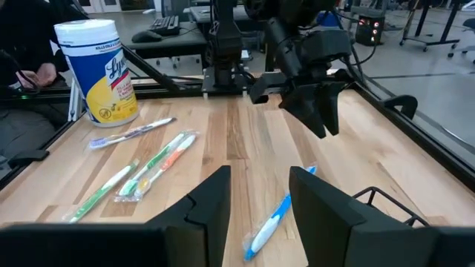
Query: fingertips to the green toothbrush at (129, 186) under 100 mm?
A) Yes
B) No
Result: B
